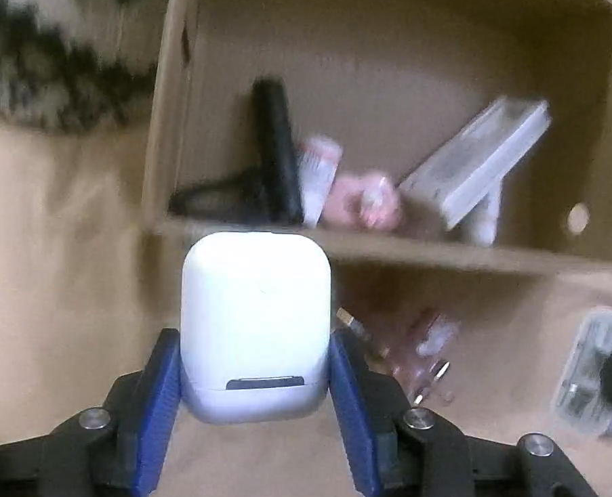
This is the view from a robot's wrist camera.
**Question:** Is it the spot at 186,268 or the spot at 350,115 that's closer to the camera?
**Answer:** The spot at 186,268.

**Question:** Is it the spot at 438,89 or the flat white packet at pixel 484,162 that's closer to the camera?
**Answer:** The flat white packet at pixel 484,162.

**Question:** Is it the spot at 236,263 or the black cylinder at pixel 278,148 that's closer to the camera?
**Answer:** The spot at 236,263.

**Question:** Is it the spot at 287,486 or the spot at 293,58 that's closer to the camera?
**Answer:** The spot at 287,486.

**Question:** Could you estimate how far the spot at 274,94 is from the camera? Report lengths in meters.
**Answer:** 0.251m.

